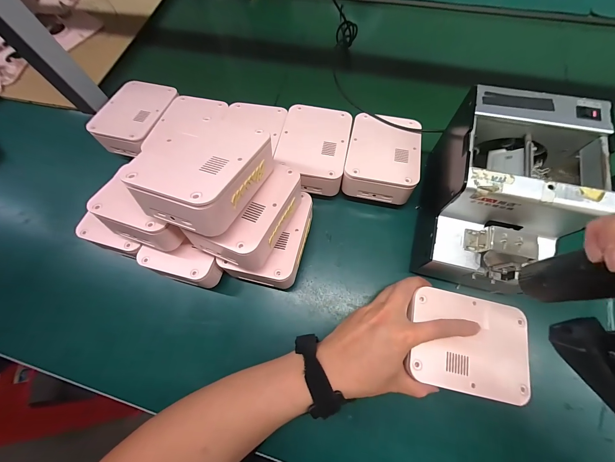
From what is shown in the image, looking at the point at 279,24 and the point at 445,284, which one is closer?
the point at 445,284

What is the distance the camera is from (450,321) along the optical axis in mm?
273

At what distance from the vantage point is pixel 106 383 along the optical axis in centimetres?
86.7

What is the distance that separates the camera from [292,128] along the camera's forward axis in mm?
385

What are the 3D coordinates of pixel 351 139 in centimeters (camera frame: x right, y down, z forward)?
(6.3, -13.0, 37.5)

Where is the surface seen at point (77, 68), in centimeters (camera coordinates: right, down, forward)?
(-37.9, -26.7, 43.2)

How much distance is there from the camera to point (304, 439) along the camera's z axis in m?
0.307

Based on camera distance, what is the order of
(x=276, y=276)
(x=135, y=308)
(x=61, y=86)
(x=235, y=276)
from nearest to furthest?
(x=276, y=276) → (x=235, y=276) → (x=61, y=86) → (x=135, y=308)

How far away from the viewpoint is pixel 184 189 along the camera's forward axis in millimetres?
223

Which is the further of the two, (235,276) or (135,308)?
(135,308)

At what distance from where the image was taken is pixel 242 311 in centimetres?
37.4

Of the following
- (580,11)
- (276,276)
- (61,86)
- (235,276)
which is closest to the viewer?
(276,276)

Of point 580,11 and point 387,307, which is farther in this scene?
point 580,11

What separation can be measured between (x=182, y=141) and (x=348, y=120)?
0.235 m

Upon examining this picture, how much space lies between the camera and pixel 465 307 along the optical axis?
0.292 metres

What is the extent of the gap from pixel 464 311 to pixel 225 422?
10.68 inches

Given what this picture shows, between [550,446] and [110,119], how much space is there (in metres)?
0.708

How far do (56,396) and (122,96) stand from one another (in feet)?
3.203

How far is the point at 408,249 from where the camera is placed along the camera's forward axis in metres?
0.370

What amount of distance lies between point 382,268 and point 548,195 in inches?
7.64

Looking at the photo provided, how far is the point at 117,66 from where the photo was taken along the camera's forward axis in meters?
0.524

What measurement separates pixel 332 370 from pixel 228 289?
0.605ft

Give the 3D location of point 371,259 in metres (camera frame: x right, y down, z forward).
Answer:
(0.092, 0.041, 0.376)
